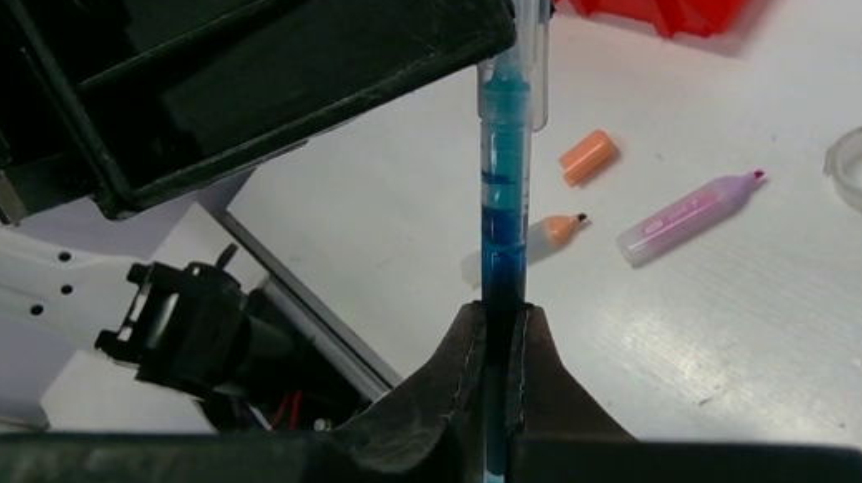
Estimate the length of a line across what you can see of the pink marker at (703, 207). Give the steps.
Physical span ≈ 10.4 cm
Endpoints: (624, 254), (765, 172)
Span in the image = √((765 − 624)² + (254 − 172)²) = 163 px
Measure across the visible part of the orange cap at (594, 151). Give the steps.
Physical span ≈ 4.2 cm
Endpoints: (564, 174), (611, 139)
Span in the image = √((611 − 564)² + (174 − 139)²) = 59 px
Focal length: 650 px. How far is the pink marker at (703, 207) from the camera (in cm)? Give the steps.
Depth = focal length × physical span ÷ span in the image = 650 × 10.4 ÷ 163 = 41.5 cm
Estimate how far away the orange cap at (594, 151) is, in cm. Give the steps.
Depth = focal length × physical span ÷ span in the image = 650 × 4.2 ÷ 59 = 46.3 cm
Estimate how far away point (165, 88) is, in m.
0.127
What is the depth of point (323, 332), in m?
0.544
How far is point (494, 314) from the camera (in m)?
0.134
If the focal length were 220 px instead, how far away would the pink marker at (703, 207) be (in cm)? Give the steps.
Depth = focal length × physical span ÷ span in the image = 220 × 10.4 ÷ 163 = 14.0 cm
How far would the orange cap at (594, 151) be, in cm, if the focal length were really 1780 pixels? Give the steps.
Depth = focal length × physical span ÷ span in the image = 1780 × 4.2 ÷ 59 = 126.7 cm
